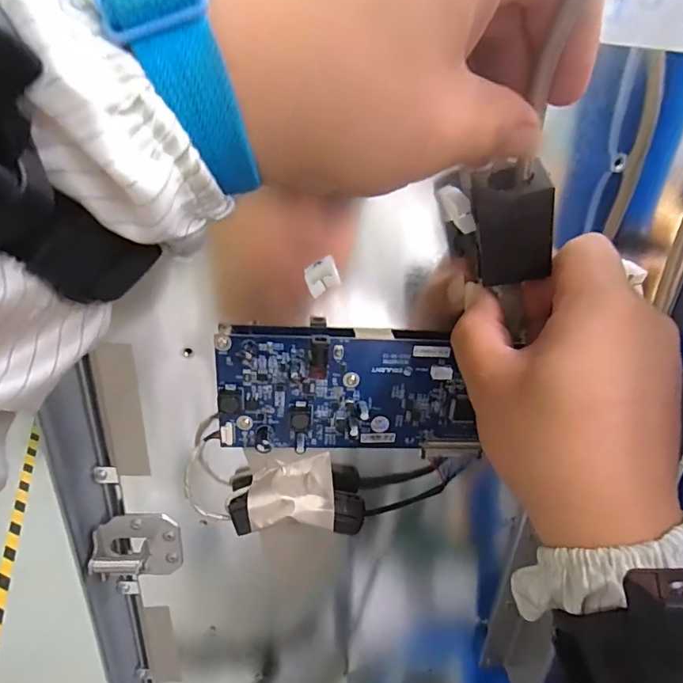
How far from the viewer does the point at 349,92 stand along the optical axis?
132 millimetres

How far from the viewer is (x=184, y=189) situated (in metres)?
0.132

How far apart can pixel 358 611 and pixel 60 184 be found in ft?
3.399

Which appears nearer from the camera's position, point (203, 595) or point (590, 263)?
point (590, 263)

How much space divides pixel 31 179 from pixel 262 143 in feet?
0.181

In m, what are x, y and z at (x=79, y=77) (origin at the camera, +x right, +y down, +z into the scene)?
(-0.055, -0.054, 0.110)

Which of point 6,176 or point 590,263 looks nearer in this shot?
point 6,176

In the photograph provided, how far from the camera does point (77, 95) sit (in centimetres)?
10.9

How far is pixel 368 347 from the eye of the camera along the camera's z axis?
0.859 feet

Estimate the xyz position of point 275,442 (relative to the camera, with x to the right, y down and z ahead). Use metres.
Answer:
(-0.038, 0.059, 0.275)

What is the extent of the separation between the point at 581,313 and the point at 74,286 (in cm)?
17.2

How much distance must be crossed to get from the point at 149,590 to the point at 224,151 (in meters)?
0.534

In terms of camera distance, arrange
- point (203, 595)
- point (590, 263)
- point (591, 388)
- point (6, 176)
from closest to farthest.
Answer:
point (6, 176) → point (591, 388) → point (590, 263) → point (203, 595)

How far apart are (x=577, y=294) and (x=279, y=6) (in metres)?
0.141

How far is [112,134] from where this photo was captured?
115 millimetres

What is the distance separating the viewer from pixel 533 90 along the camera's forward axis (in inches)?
7.34

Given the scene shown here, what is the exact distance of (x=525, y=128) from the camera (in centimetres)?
18.9

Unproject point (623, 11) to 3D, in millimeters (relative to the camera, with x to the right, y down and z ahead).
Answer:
(115, -132, 224)

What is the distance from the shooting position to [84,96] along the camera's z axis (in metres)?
0.110

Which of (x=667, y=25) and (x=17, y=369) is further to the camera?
(x=667, y=25)

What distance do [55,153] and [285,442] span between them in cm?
19.1

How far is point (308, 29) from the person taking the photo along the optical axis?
126 mm

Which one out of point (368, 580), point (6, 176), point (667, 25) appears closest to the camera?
point (6, 176)
